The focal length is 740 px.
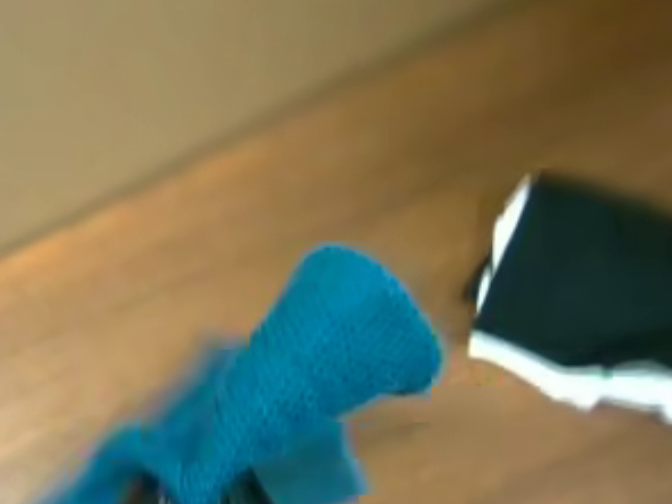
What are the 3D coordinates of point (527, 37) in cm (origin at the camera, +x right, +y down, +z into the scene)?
(15.6, -17.9, 63.9)

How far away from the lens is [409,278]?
21.71 inches

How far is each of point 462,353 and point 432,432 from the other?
58mm

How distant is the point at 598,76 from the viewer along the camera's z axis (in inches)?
23.97

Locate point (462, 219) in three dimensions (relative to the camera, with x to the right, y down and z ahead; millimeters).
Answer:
(90, -25, 568)

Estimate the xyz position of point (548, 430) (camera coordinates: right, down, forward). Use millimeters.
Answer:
(127, 109, 490)

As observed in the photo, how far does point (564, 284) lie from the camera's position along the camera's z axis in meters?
0.51

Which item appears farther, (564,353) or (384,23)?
(384,23)

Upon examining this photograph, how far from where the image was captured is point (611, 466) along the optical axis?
1.561 feet

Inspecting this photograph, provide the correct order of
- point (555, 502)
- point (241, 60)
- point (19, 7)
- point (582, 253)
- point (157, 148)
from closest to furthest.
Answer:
point (19, 7), point (555, 502), point (582, 253), point (241, 60), point (157, 148)

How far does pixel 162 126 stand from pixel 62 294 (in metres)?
0.16

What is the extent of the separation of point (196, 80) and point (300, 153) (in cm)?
11.1

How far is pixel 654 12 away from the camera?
63.0cm

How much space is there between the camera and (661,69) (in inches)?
23.72

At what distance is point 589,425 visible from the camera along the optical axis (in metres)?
0.49

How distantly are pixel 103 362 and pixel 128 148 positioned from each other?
173 millimetres

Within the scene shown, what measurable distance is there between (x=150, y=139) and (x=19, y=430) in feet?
0.82

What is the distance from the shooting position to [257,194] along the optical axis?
60.6 centimetres

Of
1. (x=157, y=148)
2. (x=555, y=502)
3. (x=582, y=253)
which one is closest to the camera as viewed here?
(x=555, y=502)

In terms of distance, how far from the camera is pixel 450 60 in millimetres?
640

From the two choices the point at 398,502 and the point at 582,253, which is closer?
the point at 398,502

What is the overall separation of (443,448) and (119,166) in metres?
0.33

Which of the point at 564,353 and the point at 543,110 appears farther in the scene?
the point at 543,110
